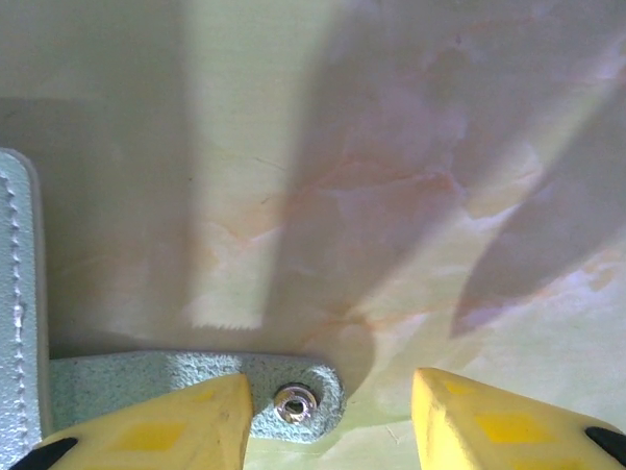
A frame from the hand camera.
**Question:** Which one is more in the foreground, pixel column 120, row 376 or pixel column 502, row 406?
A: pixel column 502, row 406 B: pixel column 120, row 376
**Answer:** A

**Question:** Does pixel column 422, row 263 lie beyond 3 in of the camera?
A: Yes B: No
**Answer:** A

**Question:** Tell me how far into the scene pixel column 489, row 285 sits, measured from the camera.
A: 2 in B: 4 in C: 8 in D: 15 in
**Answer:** B

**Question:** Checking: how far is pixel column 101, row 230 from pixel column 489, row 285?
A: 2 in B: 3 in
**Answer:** B

